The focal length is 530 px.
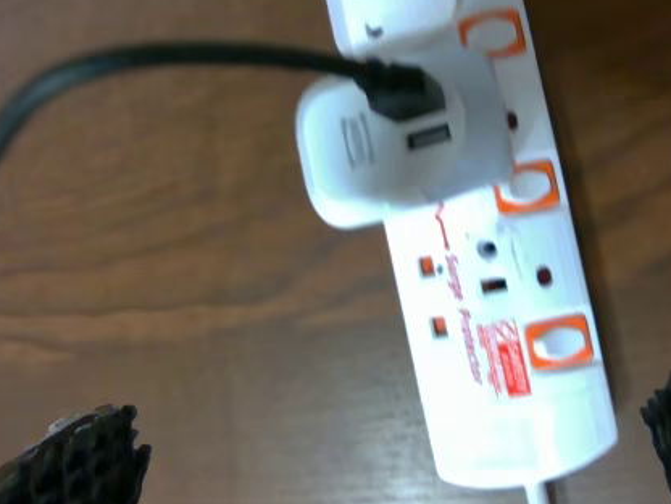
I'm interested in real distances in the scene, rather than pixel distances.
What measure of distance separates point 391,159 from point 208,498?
8.05 inches

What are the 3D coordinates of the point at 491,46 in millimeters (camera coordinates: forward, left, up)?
(178, -55, 72)

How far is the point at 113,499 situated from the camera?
0.310ft

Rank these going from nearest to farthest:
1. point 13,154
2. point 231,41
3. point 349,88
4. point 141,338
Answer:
point 349,88 → point 231,41 → point 141,338 → point 13,154

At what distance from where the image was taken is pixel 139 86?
274 mm

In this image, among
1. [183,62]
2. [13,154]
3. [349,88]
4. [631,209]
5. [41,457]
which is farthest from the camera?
[13,154]

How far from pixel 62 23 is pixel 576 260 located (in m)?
0.291

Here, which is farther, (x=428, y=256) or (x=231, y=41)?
(x=231, y=41)

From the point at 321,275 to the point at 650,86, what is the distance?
0.494ft

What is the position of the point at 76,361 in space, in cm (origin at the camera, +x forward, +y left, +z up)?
(30.1, 14.3, -6.0)

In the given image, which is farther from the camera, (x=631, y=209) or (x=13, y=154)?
(x=13, y=154)

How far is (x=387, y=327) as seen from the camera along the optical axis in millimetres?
226

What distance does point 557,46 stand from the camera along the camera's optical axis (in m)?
0.191

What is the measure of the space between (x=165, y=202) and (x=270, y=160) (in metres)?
0.064

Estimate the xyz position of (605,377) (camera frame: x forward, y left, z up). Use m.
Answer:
(0.190, -0.102, -0.047)

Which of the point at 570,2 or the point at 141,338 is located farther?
the point at 141,338

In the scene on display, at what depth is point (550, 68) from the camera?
0.633ft

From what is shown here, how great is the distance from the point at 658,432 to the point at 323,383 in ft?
0.563

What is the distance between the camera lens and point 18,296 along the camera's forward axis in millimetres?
318

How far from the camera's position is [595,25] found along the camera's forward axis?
0.186 metres

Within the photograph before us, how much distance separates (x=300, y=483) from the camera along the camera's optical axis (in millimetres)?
247

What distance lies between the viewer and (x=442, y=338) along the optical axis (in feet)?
0.621

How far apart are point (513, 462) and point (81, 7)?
305 millimetres
